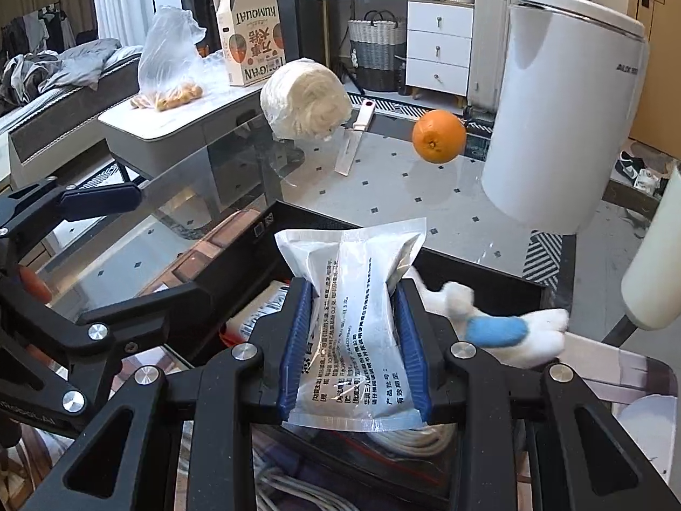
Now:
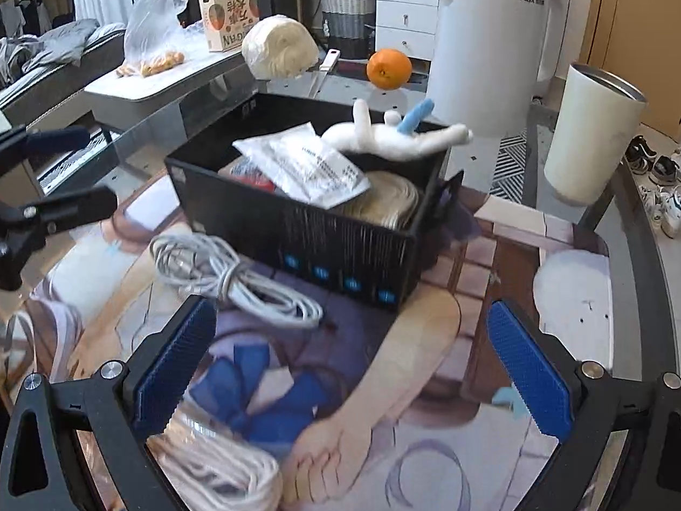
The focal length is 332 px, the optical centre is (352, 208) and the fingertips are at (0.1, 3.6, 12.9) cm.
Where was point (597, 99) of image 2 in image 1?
out of view
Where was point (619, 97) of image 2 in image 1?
out of view
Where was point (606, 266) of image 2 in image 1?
[674, 408]
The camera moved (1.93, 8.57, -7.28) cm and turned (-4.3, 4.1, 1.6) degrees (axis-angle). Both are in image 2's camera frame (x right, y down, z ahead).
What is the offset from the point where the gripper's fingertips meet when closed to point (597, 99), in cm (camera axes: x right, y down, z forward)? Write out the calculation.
Match in image 1: out of view, so can't triangulate
Depth by eye ≈ 20.6 cm
Right of the camera ≈ 20.1 cm
Down from the camera ≈ -9.0 cm
From the fingertips = (right, down, depth) − fingertips = (20.1, -9.0, 20.6) − (0.1, 3.6, 12.9) = (20.0, -12.6, 7.7) cm
Between the fingers? no
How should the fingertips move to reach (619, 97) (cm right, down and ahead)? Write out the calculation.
Match in image 1: out of view, so can't triangulate
Depth by eye ≈ 19.0 cm
Right of the camera ≈ 21.4 cm
Down from the camera ≈ -8.8 cm
From the fingertips = (right, down, depth) − fingertips = (21.4, -8.8, 19.0) − (0.1, 3.6, 12.9) = (21.3, -12.4, 6.1) cm
Between the fingers? no
